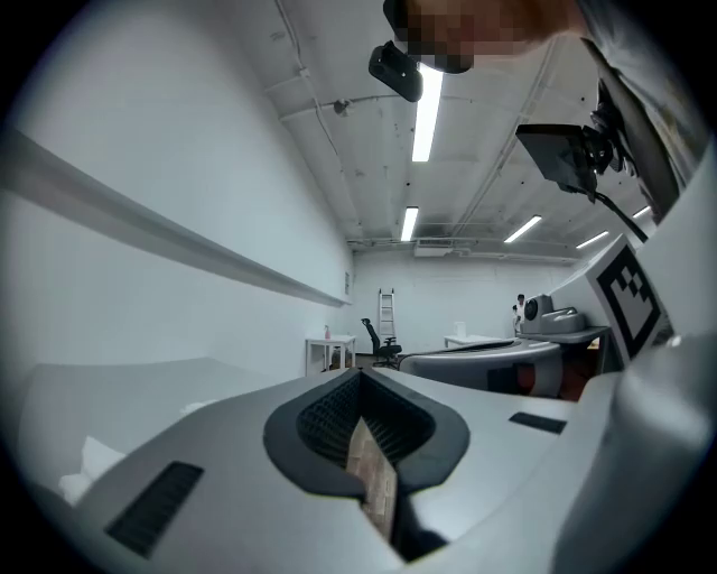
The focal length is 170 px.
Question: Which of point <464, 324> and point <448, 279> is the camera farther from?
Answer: point <448, 279>

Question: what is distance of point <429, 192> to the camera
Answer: 9.5 feet

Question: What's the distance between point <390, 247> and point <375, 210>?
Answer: 5.3 feet

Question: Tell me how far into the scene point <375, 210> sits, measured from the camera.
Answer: 11.4 feet

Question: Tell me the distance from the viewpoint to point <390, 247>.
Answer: 16.1 feet

